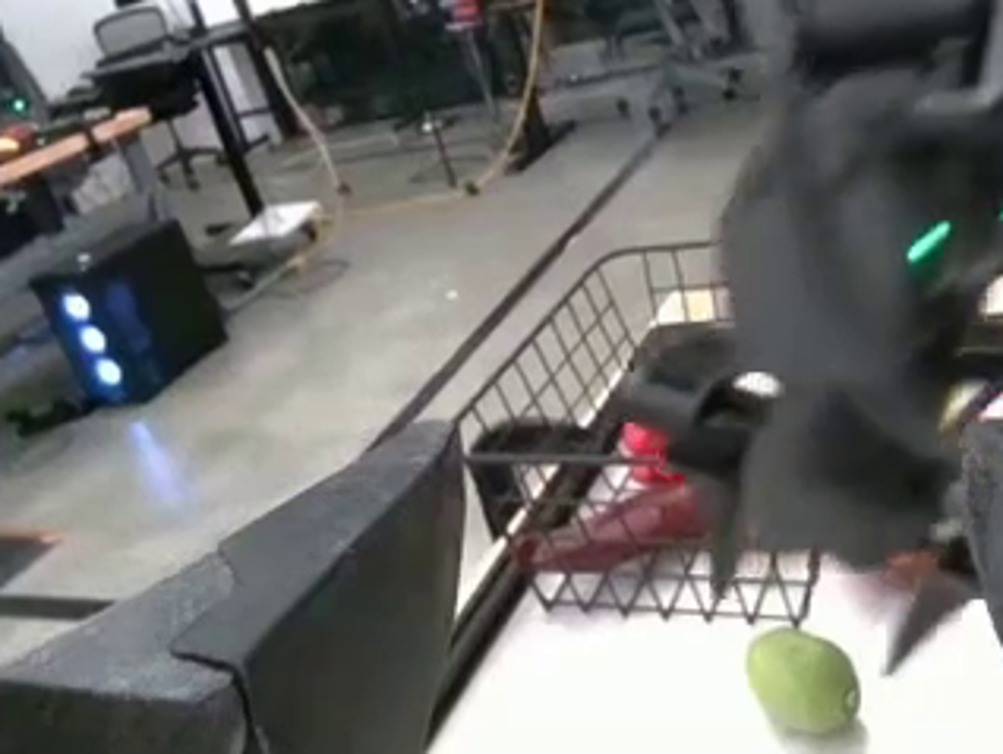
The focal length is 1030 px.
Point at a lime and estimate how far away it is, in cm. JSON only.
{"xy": [802, 667], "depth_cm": 47.1}
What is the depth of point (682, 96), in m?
4.761
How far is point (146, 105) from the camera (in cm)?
351.4
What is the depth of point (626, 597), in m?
0.601
